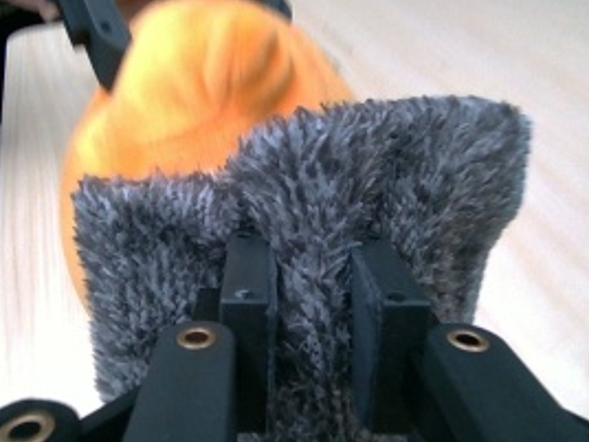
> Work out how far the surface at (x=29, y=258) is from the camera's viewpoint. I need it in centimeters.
24.6 centimeters
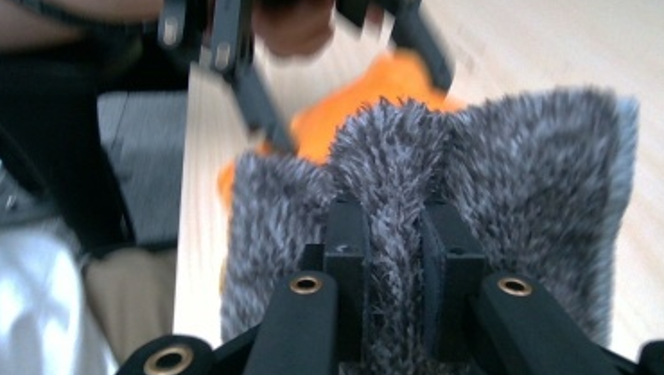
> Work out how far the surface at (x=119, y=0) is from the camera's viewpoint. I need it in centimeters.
26.4 centimeters
